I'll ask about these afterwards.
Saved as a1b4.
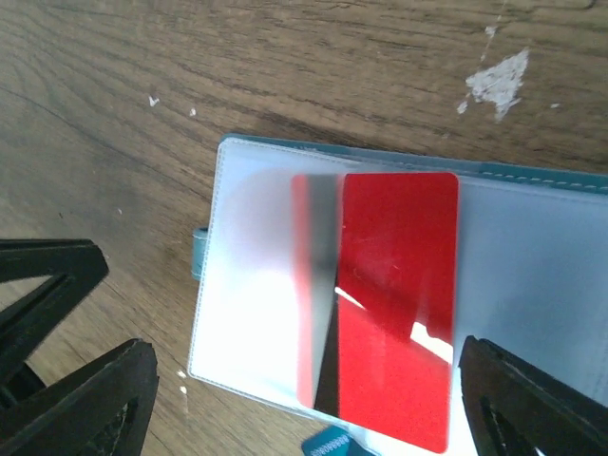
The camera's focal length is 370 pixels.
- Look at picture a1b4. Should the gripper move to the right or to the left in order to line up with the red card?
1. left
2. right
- 2.
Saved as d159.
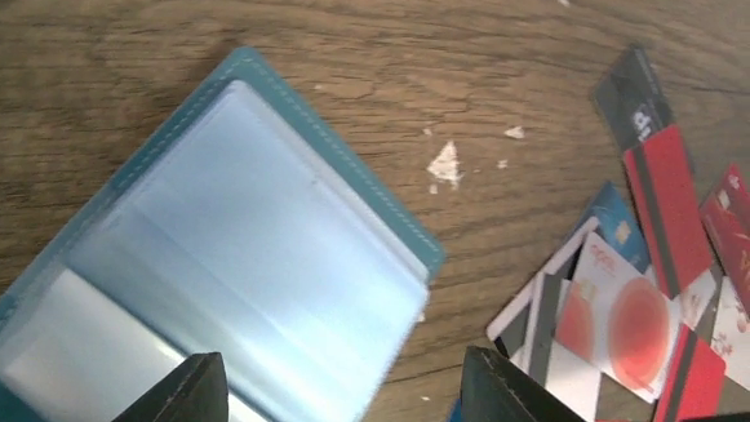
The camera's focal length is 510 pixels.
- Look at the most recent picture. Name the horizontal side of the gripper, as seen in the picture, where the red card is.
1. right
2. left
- 1.
